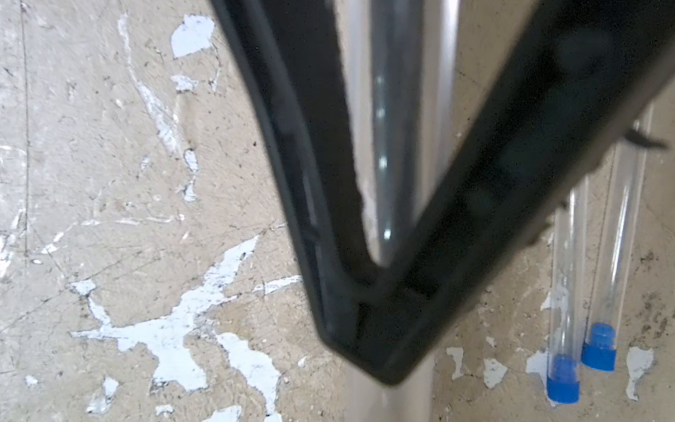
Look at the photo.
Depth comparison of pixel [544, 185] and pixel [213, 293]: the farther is pixel [213, 293].
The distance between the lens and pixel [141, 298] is 178 mm.
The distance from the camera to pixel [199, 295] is 183 mm.
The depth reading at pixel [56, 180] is 169 mm.
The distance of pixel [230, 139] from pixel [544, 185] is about 156 mm.
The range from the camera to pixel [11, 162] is 166 mm.
